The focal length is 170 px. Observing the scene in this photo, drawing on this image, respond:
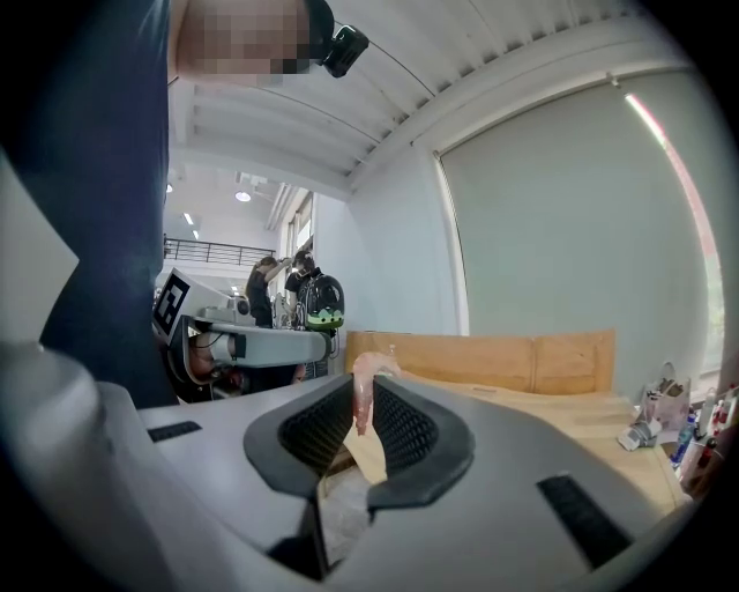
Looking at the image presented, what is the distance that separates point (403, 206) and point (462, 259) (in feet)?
2.33

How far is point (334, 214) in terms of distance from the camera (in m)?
2.53

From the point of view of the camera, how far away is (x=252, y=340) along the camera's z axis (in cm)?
12.5

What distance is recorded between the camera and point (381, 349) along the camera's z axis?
147.7 centimetres

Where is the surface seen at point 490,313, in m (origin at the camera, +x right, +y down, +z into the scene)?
(0.808, 0.143, 1.014)

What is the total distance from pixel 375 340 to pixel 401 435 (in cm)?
151.9

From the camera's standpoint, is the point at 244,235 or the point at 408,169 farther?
the point at 244,235

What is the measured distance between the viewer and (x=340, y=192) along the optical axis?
6.751ft

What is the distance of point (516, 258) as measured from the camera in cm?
90.8

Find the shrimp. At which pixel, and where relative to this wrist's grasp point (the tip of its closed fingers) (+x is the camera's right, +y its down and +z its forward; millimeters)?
(363, 405), offset (4, 20, -5)

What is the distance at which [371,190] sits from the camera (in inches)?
72.82

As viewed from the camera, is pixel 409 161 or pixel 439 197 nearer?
pixel 439 197

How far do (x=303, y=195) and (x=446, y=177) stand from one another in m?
5.17

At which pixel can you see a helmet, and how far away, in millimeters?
(321, 303), 1213 millimeters

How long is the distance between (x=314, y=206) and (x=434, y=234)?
9.450 feet

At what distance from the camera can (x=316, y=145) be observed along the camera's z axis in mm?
1599

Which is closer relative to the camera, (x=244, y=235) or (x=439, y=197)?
(x=439, y=197)

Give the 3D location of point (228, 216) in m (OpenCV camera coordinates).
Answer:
(-5.576, -3.014, 5.546)

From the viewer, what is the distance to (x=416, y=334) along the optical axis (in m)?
1.23

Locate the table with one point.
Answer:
[543,412]
